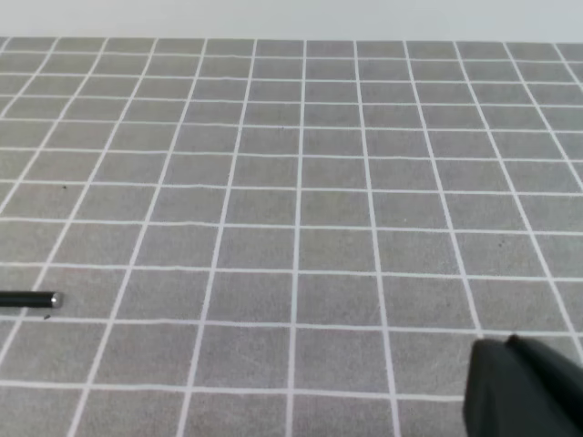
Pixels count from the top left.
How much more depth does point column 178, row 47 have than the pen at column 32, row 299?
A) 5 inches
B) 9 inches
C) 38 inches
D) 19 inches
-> B) 9 inches
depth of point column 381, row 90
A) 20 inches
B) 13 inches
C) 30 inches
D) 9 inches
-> A) 20 inches
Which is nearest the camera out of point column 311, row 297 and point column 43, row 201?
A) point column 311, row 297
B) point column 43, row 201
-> A) point column 311, row 297
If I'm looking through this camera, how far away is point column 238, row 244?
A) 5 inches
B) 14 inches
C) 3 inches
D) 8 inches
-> B) 14 inches
